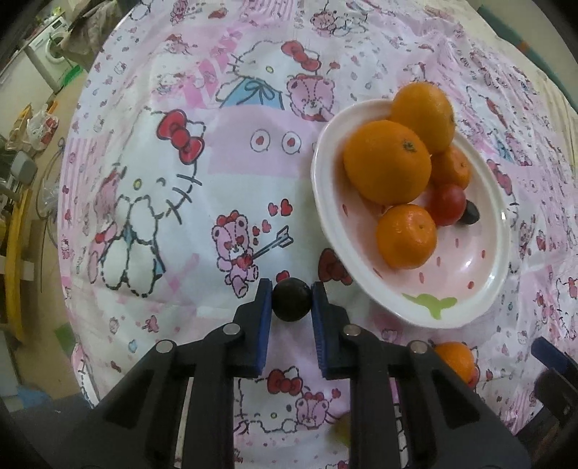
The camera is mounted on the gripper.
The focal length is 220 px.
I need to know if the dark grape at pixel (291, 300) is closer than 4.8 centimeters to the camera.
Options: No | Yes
No
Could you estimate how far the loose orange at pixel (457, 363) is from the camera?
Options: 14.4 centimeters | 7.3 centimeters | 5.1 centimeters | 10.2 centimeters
10.2 centimeters
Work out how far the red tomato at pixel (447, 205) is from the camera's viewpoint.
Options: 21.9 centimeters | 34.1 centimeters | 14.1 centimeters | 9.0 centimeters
14.1 centimeters
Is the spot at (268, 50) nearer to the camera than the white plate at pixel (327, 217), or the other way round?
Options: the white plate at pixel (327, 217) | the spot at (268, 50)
the white plate at pixel (327, 217)
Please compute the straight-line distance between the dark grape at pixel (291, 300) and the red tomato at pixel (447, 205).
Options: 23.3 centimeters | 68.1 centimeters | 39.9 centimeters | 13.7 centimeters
13.7 centimeters
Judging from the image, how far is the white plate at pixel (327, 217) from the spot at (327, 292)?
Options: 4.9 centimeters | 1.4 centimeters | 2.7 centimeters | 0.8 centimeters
4.9 centimeters
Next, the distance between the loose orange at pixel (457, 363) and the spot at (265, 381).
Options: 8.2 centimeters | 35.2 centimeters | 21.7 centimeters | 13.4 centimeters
13.4 centimeters
